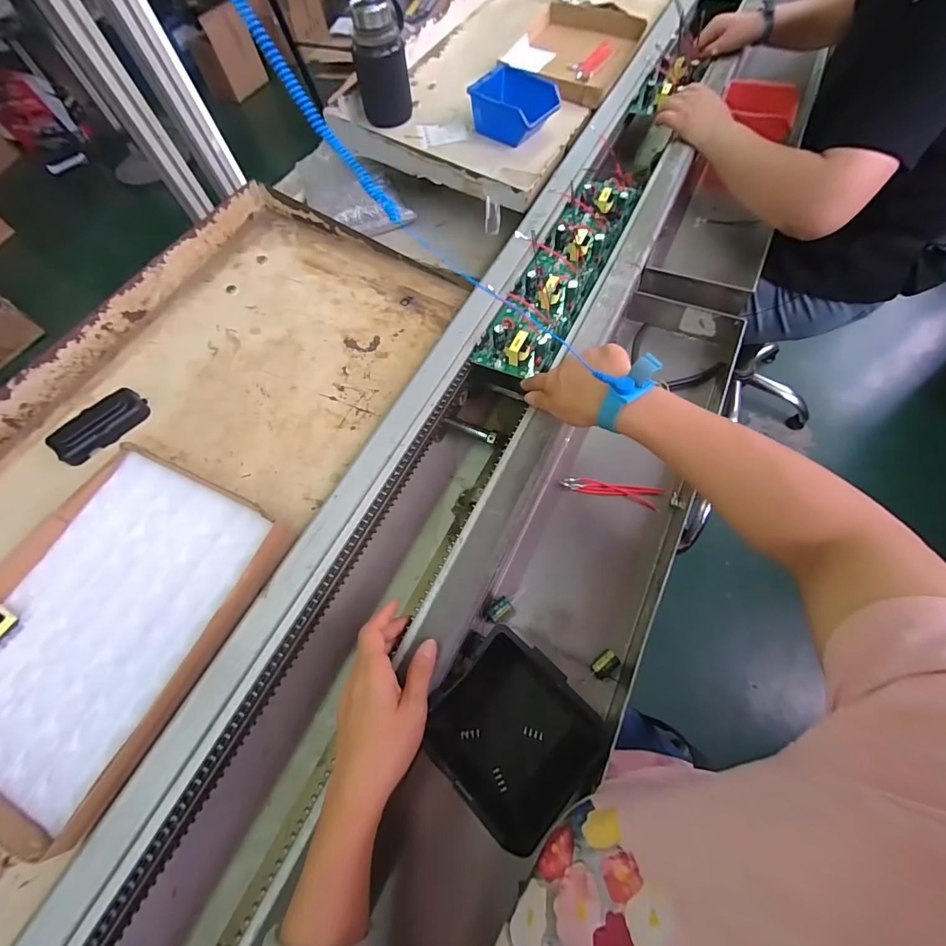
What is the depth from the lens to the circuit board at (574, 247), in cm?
61.5
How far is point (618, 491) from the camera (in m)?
0.49
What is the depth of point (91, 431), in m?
0.49
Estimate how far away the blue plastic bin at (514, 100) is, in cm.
73.6
